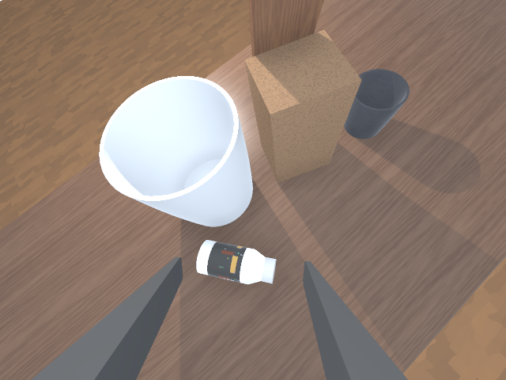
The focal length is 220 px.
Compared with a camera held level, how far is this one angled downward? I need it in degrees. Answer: 68°
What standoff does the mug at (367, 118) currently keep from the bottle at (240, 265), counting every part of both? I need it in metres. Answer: 0.227 metres
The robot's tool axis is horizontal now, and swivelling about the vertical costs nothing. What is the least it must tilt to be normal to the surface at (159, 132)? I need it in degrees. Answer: 3°
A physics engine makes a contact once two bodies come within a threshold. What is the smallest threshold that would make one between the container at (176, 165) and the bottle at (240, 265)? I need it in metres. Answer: 0.021 metres
